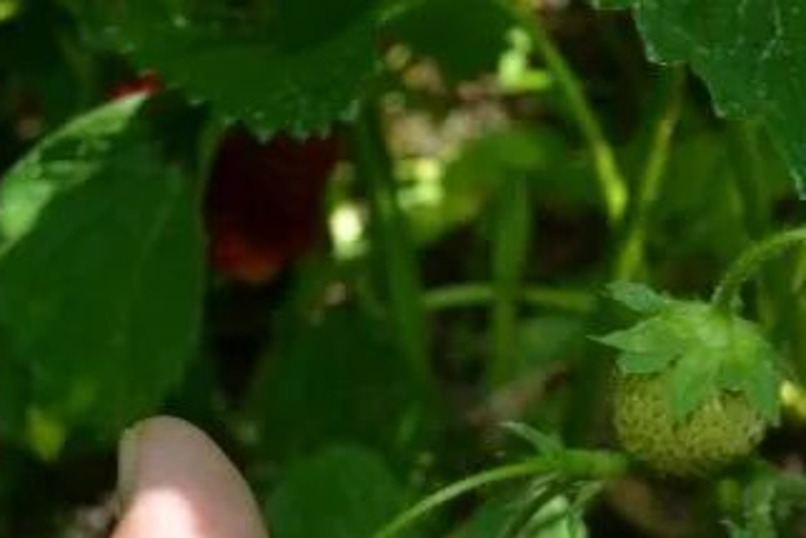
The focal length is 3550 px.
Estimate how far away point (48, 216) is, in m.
0.487
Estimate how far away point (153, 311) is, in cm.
48.3
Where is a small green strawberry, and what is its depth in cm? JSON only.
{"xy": [692, 384], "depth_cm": 37.4}
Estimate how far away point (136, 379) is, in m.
0.479
